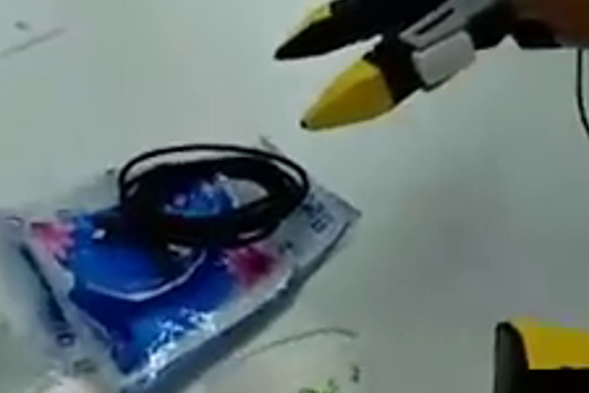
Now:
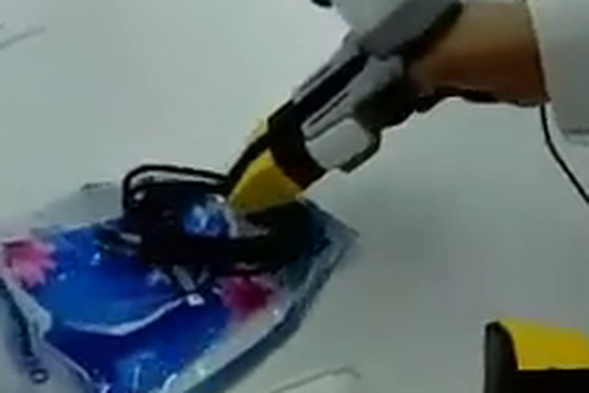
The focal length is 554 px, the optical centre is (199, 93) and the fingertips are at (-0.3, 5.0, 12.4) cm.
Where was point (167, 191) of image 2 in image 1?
[177, 175]
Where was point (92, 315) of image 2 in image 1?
[112, 283]
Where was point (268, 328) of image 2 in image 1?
[271, 294]
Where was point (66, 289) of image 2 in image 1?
[88, 262]
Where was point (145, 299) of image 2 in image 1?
[159, 271]
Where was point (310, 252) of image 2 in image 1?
[313, 228]
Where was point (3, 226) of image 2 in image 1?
[32, 208]
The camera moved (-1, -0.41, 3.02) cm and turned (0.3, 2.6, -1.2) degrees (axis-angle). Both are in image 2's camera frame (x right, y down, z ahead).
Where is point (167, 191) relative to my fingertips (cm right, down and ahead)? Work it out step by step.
Match in image 1: (177, 175)
Lens distortion: too large to triangulate
Estimated depth ≈ 31.3 cm
Right of the camera = (x - centre x) × depth / focal length = (167 - 199) × 31.3 / 554 = -1.8 cm
Down from the camera = (y - centre y) × depth / focal length = (191 - 93) × 31.3 / 554 = 5.5 cm
Offset = (right, down, depth) - fingertips = (-1.8, 5.5, 31.3) - (-0.3, 5.0, 12.4) = (-1.5, 0.5, 18.9) cm
If I closed now, would that point be between the fingertips? no
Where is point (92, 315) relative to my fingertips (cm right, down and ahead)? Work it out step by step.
Match in image 1: (112, 283)
Lens distortion: too large to triangulate
Estimated depth ≈ 22.8 cm
Right of the camera ≈ -4.7 cm
Down from the camera ≈ 9.8 cm
Offset = (right, down, depth) - fingertips = (-4.7, 9.8, 22.8) - (-0.3, 5.0, 12.4) = (-4.4, 4.8, 10.4) cm
If I closed now, would that point be between the fingertips? no
